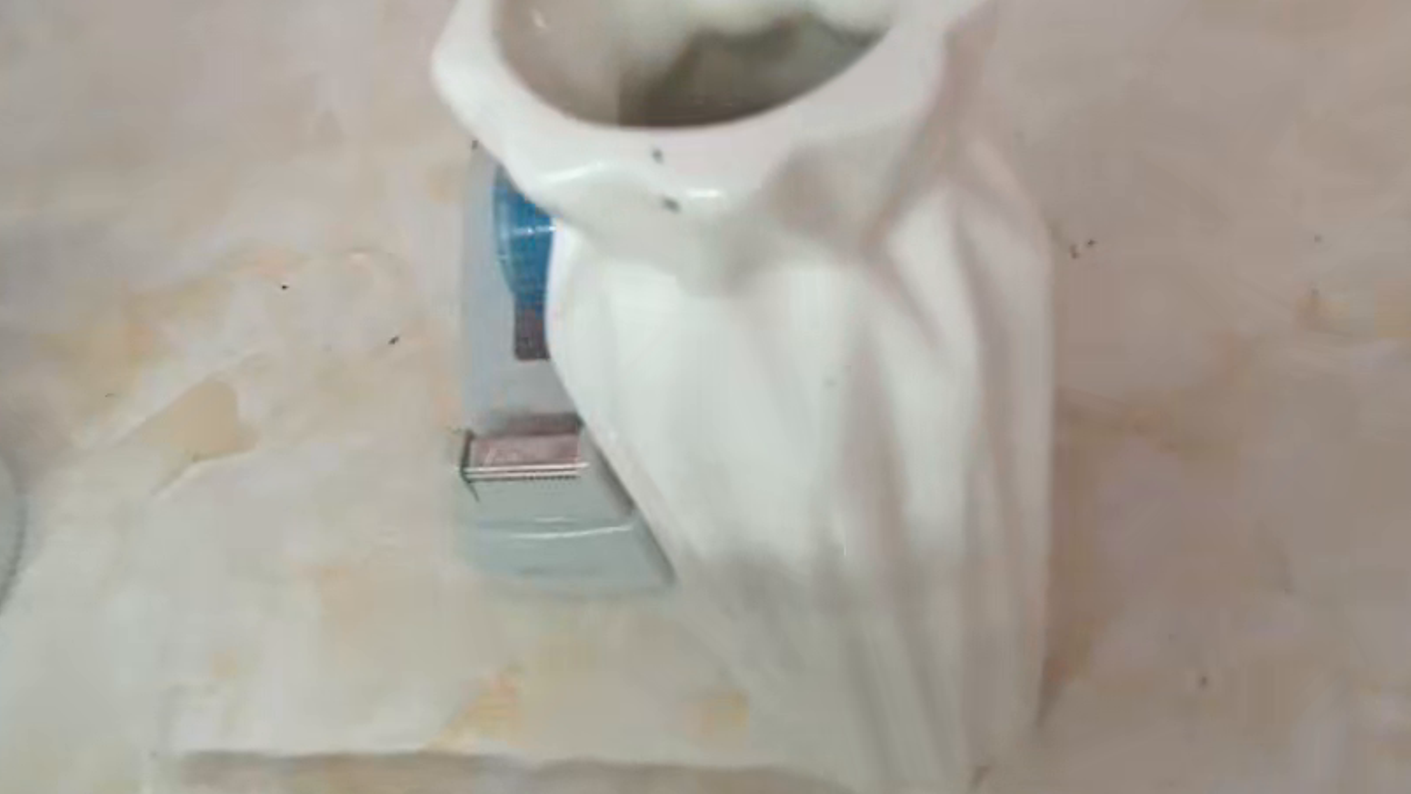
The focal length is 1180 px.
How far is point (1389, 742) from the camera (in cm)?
23.1
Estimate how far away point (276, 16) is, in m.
0.45
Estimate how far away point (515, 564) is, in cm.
27.2
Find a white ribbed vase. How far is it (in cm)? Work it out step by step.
Pixel: (715, 41)
Edge pixels: (572, 395), (1029, 201)
Apparent span = √((1029 − 572)² + (395 − 201)²) = 496 px
Real span ≈ 5.3 cm
Distance = focal length × real span ÷ apparent span = 1180 × 5.3 ÷ 496 = 12.6 cm
